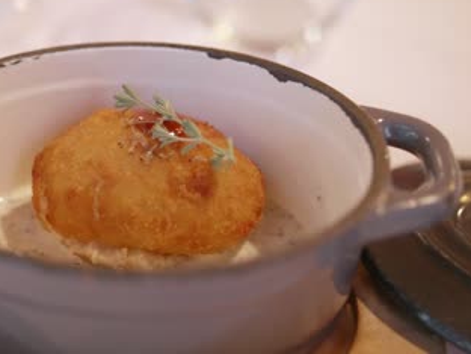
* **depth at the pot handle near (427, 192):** 260 mm.
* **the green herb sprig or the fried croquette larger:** The fried croquette.
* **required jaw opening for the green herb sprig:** 8 mm.
